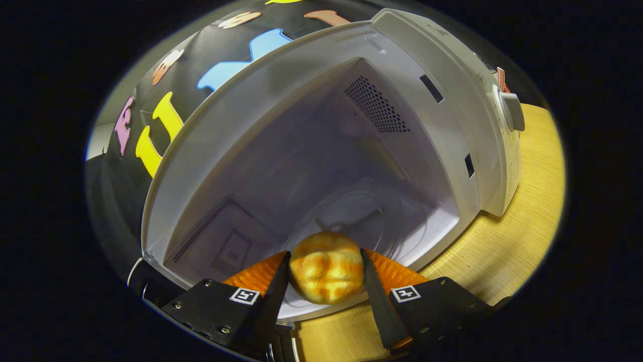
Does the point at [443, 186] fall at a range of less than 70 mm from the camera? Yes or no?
No.
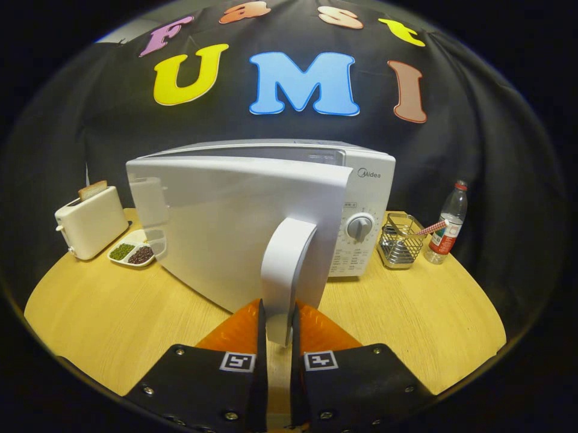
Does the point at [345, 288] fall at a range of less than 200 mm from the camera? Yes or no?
No.
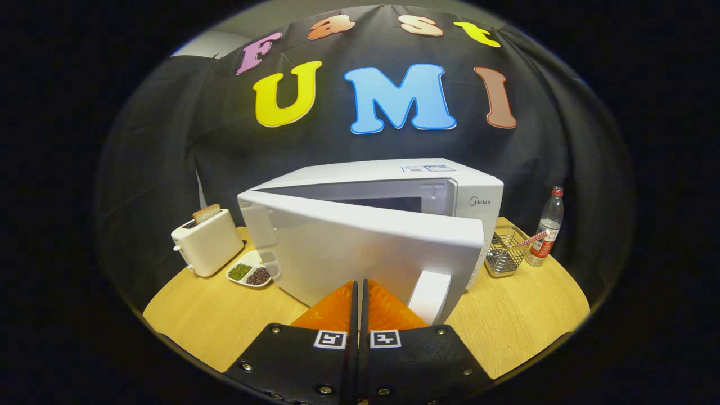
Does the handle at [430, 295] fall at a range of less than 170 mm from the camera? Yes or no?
Yes.
